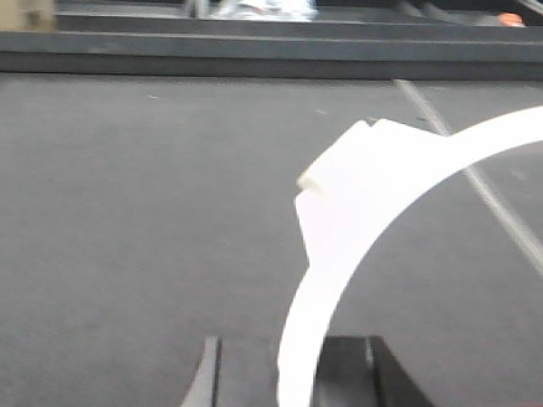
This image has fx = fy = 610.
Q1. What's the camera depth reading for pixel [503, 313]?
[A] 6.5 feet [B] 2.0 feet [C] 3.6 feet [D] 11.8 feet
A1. B

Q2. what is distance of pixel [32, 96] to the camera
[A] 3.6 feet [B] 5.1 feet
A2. A

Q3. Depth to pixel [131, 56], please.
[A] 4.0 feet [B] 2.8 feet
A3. A

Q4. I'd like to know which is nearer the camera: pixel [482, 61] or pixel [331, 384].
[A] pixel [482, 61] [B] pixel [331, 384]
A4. B

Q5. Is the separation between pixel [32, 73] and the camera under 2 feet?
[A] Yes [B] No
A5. B

